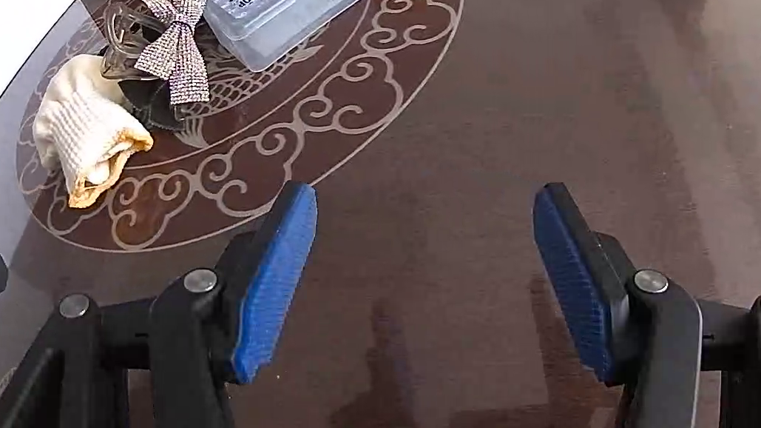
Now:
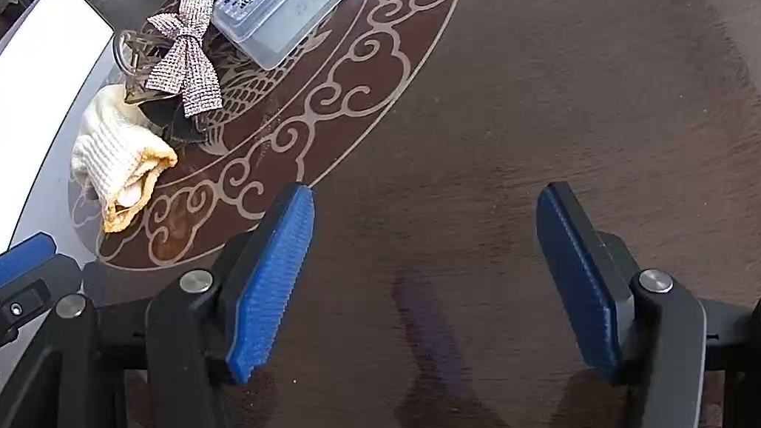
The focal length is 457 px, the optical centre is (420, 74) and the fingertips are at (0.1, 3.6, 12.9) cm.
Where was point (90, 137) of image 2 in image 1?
[61, 105]
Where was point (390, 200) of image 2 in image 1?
[376, 217]
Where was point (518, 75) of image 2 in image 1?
[499, 119]
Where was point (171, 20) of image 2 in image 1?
[166, 3]
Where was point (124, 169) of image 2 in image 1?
[99, 146]
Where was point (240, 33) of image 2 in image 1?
[236, 31]
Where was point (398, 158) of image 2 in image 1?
[388, 178]
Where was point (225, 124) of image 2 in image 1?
[204, 117]
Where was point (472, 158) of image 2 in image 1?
[455, 188]
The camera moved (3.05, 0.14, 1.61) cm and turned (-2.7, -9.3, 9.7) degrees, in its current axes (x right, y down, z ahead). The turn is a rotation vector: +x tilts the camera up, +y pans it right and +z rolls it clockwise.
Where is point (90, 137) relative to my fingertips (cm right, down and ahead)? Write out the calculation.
In image 1: (61, 105)
Lens distortion: large, but it mostly cancels out here
With the camera's turn undone = (61, 105) rotated by (2.7, 9.3, -9.7) degrees = (176, 129)
Parallax in x = 176 - 90 = 86 px
Pixels from centre = 176 - 420 = -244 px
Depth = (focal length * move right - pixels from centre * move ahead) / parallax = (457 * 3.05 - (-244) * 1.61) / 86 = (1393.85 - (-392.84)) / 86 = 1786.69 / 86 = 20.8 cm
Right of the camera ~ -18.8 cm
Down from the camera ~ 3.5 cm
Offset = (right, down, depth) - fingertips = (-18.8, 3.5, 20.8) - (0.1, 3.6, 12.9) = (-18.9, -0.1, 7.9) cm
Between the fingers? no
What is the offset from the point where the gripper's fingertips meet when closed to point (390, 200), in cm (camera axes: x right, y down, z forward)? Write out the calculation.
In image 1: (376, 217)
Lens distortion: small
With the camera's turn undone = (376, 217) rotated by (2.7, 9.3, -9.7) degrees = (473, 193)
Parallax in x = 473 - 390 = 83 px
Pixels from centre = 473 - 420 = 53 px
Depth = (focal length * move right - pixels from centre * move ahead) / parallax = (457 * 3.05 - 53 * 1.61) / 83 = (1393.85 - 85.33) / 83 = 1308.52 / 83 = 15.8 cm
Right of the camera = (x - centre x) * depth / focal length = (390 - 420) * 15.8 / 457 = -1.0 cm
Down from the camera = (y - centre y) * depth / focal length = (200 - 74) * 15.8 / 457 = 4.4 cm
Offset = (right, down, depth) - fingertips = (-1.0, 4.4, 15.8) - (0.1, 3.6, 12.9) = (-1.1, 0.8, 2.9) cm
Between the fingers? no
